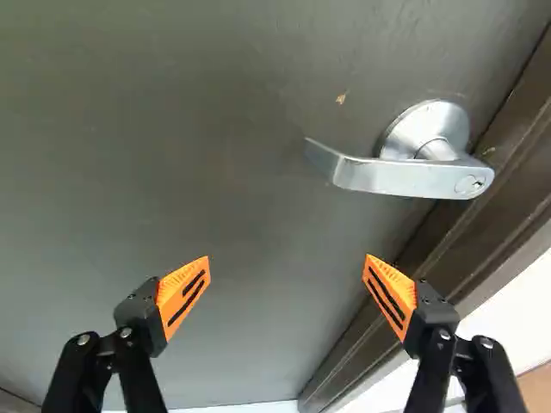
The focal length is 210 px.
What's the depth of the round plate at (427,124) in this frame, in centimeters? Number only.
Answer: 18.0
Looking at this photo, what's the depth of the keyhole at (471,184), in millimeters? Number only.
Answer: 150
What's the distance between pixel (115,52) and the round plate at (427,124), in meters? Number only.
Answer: 0.250
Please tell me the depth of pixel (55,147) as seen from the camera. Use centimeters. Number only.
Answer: 17.1
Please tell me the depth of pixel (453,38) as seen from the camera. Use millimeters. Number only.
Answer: 152
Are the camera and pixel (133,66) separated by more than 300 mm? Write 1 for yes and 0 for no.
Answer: 0
